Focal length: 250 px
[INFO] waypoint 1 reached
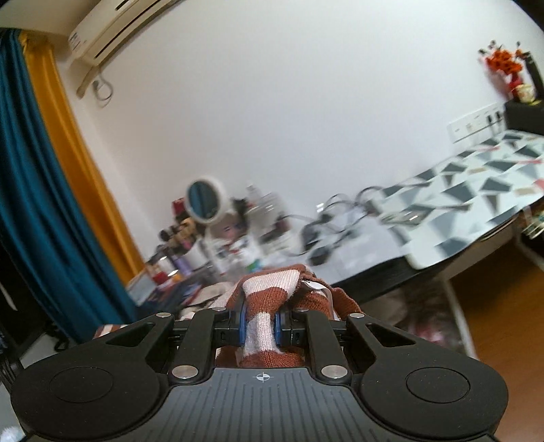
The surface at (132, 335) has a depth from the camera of 7 cm.
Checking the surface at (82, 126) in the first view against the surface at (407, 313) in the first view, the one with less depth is the surface at (407, 313) in the first view.
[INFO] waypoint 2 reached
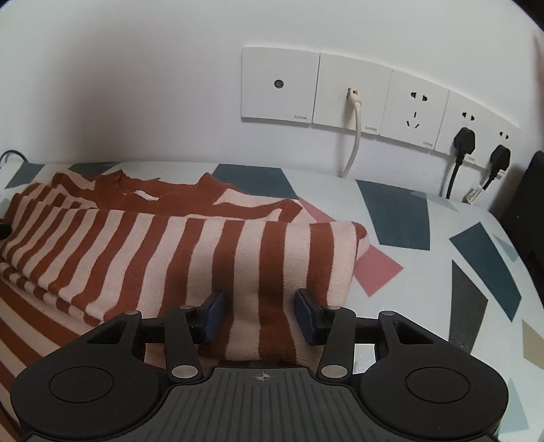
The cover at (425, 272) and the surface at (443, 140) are 19 cm apart.
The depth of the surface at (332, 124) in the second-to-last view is 96 cm.
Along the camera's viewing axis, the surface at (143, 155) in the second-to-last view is 113 cm out.
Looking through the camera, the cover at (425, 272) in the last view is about 20 cm away.
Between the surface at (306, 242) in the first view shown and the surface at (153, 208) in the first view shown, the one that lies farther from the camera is the surface at (153, 208) in the first view shown.
